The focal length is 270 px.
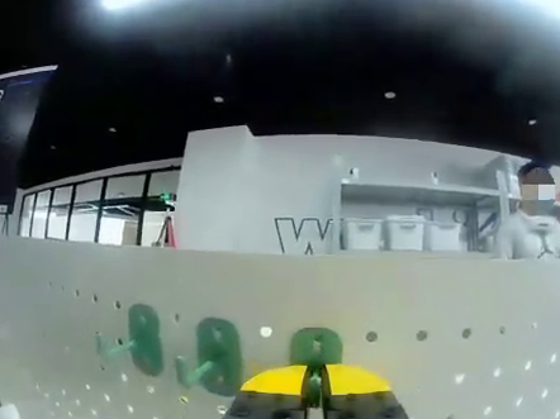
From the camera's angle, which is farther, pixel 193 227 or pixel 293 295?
pixel 193 227

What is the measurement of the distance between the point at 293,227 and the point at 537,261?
259.1 cm

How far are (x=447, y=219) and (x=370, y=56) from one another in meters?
1.79

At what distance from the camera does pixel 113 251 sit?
15.1 cm

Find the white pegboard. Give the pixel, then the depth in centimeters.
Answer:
(461, 358), 9.8 centimeters

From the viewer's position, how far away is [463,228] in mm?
2354

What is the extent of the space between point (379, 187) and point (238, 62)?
64.24 inches

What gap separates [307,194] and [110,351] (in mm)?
2617

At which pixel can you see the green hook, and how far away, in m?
(316, 347), 0.117 m

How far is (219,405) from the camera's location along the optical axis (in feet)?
0.38

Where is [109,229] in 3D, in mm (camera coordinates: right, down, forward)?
(-2901, 252, 3874)

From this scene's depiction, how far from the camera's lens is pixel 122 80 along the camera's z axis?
2.18 m

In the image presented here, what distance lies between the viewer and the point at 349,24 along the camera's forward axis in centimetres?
160.2

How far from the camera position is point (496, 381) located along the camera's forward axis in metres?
0.09

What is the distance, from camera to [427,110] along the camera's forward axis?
227.0cm

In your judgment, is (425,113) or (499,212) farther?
(425,113)

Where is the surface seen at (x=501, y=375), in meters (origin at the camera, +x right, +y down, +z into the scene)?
(0.122, 0.090, 0.089)

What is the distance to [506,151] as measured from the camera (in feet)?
7.94

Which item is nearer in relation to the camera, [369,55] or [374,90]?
[369,55]
